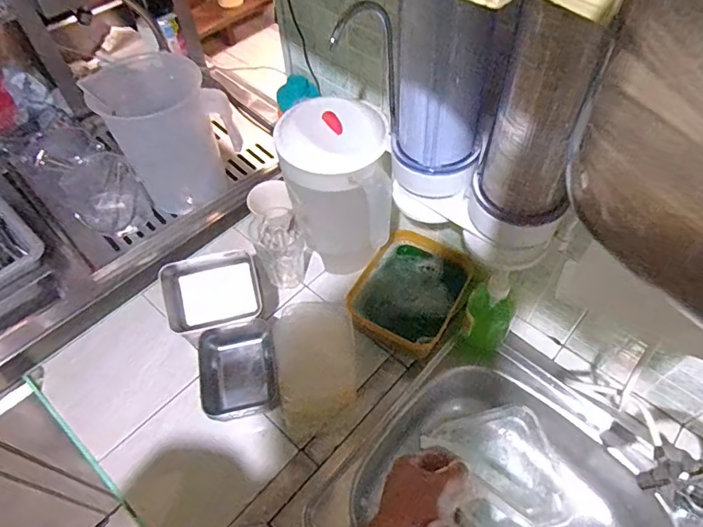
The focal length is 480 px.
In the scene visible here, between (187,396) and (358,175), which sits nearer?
(358,175)

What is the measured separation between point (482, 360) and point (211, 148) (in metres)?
0.689

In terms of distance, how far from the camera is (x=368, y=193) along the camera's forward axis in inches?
26.52

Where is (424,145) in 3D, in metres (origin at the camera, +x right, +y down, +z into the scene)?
(0.084, -0.135, 0.543)

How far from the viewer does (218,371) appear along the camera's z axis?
0.739m

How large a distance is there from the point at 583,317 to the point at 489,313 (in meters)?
0.139

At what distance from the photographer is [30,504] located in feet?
3.787

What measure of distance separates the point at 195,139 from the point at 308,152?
41.9 cm

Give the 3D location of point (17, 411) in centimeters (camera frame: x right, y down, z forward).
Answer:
(-60.5, 27.0, 91.6)

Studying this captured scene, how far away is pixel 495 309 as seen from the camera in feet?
2.399

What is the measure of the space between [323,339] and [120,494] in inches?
13.71

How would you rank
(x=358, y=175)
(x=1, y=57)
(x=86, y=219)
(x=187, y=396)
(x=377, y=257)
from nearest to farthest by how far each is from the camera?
1. (x=358, y=175)
2. (x=187, y=396)
3. (x=377, y=257)
4. (x=86, y=219)
5. (x=1, y=57)

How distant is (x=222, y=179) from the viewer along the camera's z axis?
108.3 cm

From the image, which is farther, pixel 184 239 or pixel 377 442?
pixel 184 239

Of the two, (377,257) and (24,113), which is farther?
(24,113)

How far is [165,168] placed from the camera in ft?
3.233

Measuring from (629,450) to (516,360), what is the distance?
7.79 inches

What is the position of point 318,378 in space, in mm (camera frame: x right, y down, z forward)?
(-48, 176, 743)

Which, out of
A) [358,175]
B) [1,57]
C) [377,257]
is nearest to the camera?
[358,175]

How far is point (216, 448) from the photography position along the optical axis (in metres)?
0.708

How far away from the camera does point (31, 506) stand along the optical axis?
1.161 meters

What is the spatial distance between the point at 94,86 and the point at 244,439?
2.632ft

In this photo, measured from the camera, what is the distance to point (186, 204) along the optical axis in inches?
41.07
